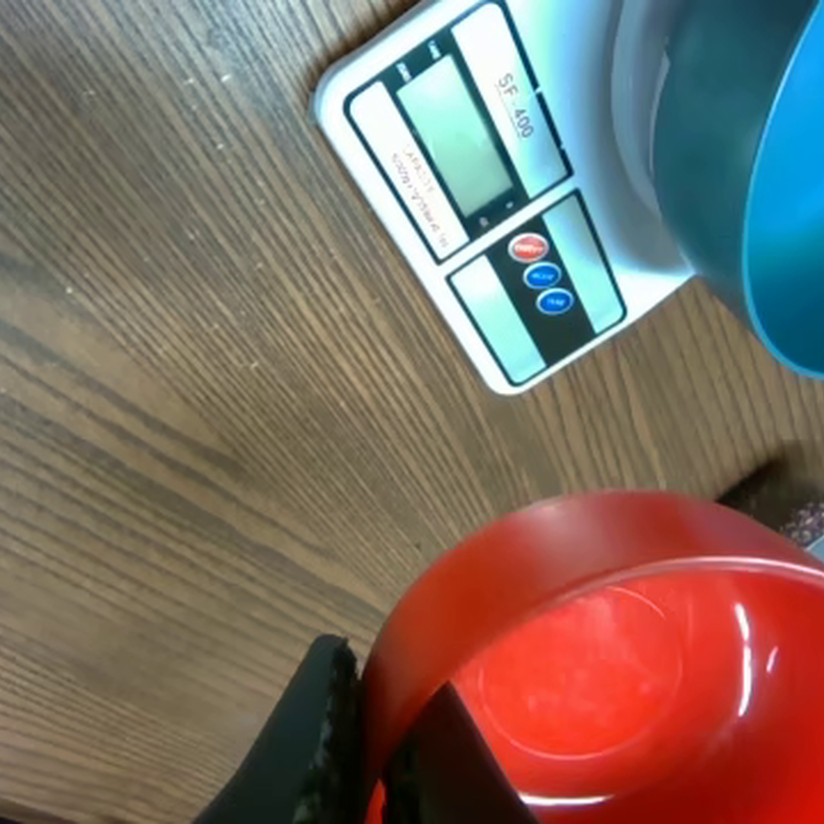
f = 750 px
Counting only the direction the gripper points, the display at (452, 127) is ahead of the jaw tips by 17.7 centimeters.
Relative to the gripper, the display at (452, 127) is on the right.
